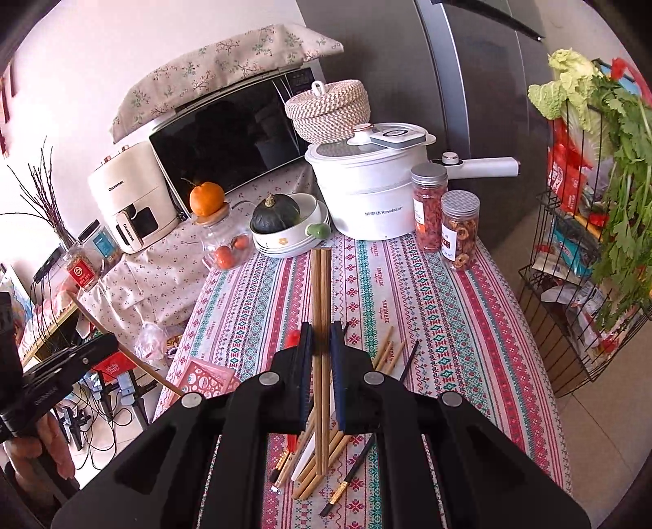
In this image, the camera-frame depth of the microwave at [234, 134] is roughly 0.532 m.
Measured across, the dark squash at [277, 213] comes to 0.097 m.
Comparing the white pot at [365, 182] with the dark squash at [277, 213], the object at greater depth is the dark squash.
